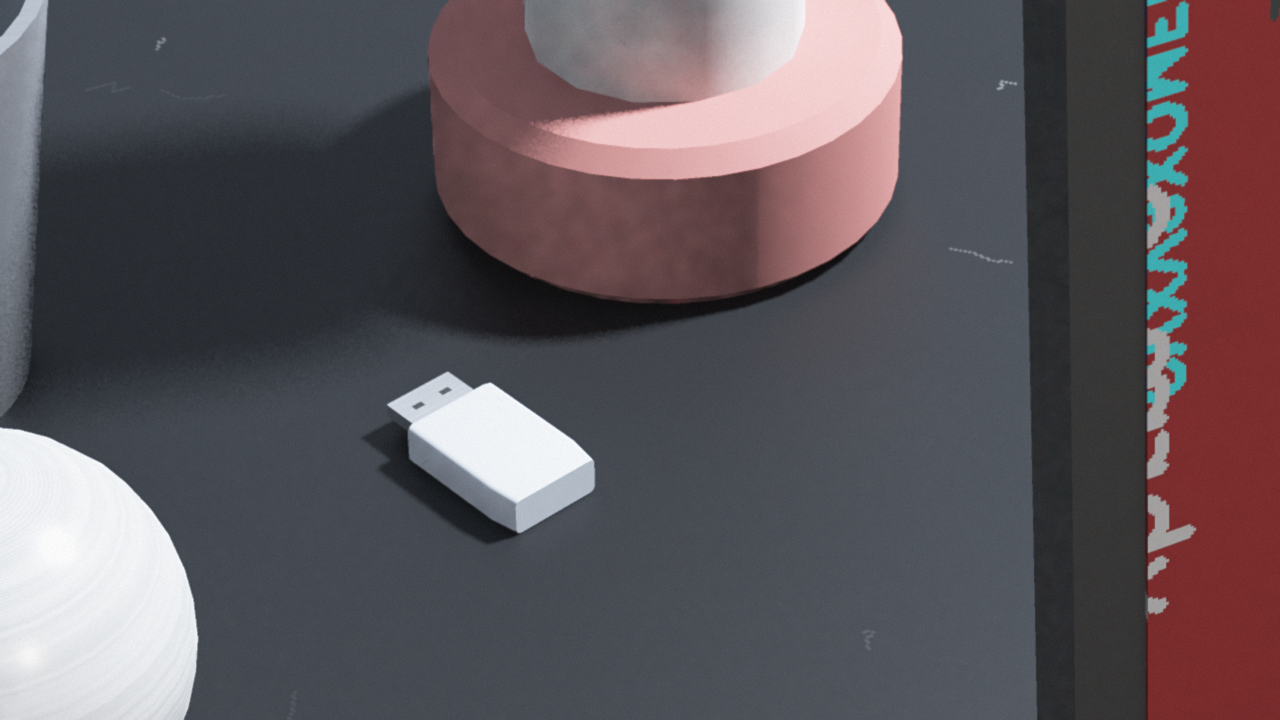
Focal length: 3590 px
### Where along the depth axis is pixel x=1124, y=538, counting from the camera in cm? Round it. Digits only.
38

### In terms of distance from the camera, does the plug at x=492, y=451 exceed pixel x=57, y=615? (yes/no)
yes

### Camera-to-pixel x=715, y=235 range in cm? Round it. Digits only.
66

